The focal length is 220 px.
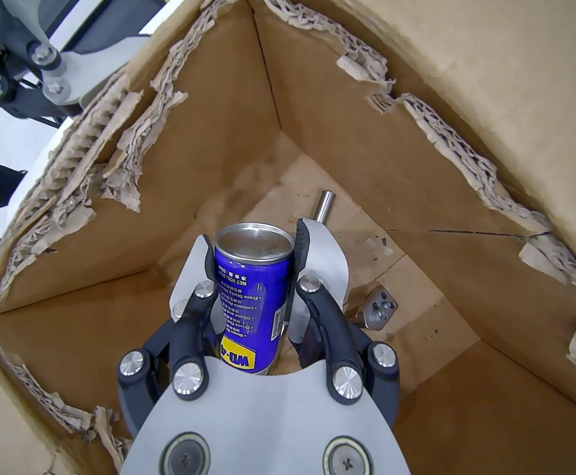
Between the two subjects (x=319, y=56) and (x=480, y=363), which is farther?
(x=480, y=363)

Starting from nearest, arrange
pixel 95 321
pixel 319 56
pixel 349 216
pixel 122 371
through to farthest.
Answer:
1. pixel 122 371
2. pixel 319 56
3. pixel 95 321
4. pixel 349 216

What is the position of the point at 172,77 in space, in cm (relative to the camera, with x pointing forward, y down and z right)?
(8.6, -6.8, -4.9)

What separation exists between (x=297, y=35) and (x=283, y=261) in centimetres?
9.6

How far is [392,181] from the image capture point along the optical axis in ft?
0.42

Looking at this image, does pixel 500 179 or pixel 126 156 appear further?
pixel 126 156

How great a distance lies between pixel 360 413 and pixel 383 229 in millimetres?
193

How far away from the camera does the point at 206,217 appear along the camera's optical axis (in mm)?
237

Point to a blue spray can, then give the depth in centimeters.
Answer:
[252, 289], 10.5 centimeters

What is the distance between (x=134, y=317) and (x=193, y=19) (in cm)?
21.6

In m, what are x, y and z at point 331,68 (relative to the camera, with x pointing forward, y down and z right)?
(0.086, -0.070, 0.018)

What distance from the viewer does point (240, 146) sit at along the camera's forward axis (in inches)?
7.08

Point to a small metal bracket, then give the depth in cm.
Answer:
[378, 310], 20.5 cm

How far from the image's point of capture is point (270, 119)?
7.19 inches

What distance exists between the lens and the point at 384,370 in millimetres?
68

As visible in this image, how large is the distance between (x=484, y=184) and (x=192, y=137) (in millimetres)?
142

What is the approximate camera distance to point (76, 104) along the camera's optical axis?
0.08 m

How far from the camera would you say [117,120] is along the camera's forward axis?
8.6 centimetres

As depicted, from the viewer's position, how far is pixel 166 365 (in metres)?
0.07

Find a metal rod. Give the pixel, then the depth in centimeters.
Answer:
[325, 205], 21.2 centimeters
